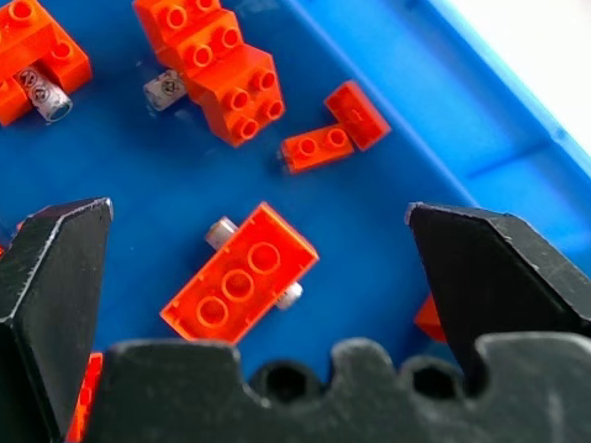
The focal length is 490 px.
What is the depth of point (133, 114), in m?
0.211
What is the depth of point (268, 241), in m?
0.191
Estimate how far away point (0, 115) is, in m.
0.195
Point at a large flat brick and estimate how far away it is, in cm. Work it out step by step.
Location: (239, 288)
Opposite edges: (211, 258), (267, 310)
Size in pixels = √((267 - 211)² + (310 - 258)²) = 76 px
Actual size ≈ 2.9 cm
Distance from the camera = focal length · actual size / size in pixels = 490 · 2.9 / 76 = 18.7 cm
